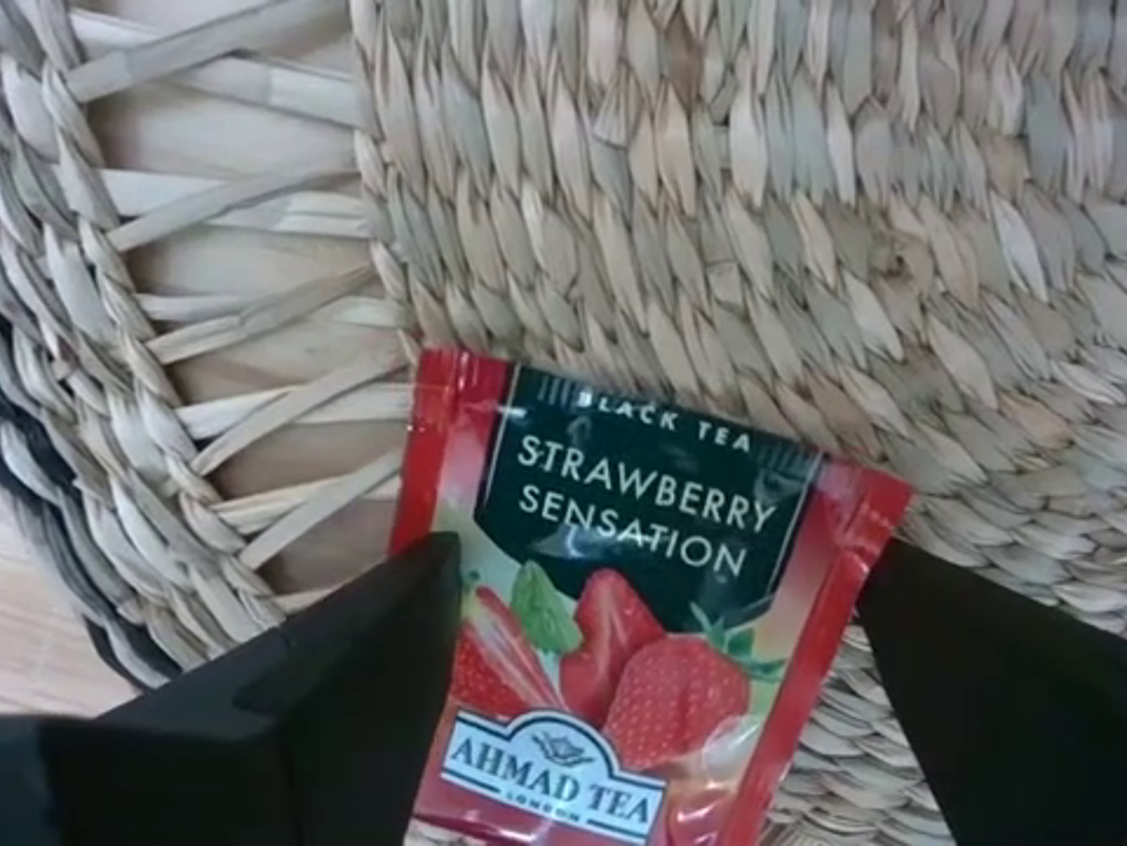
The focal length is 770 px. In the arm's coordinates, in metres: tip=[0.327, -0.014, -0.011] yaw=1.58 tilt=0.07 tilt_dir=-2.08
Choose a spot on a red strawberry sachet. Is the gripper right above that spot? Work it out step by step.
Red strawberry sachet: pixel (623, 623)
Spot straight below the gripper: (664, 557)
Gap right in the image ≈ -0.006 m
Gap up in the image ≈ 0.001 m
Image right, in the arm's axes = (cos(yaw), sin(yaw)) = (cos(1.58), sin(1.58)) = (-0.009, 1.000)
Image up, in the arm's axes = (-sin(yaw), cos(yaw)) = (-1.000, -0.009)
Move = gap right × image right + gap up × image up = -0.006 × (-0.009, 1.000) + 0.001 × (-1.000, -0.009) = (-0.001, -0.006) m
New position = tip + move = (0.327, -0.014) + (-0.001, -0.006) = (0.326, -0.020) m
Distance to move = √((-0.001)² + (-0.006)²) = 0.006 m
Lined up (within 0.02 m)? 0.006 < 0.02, so yes
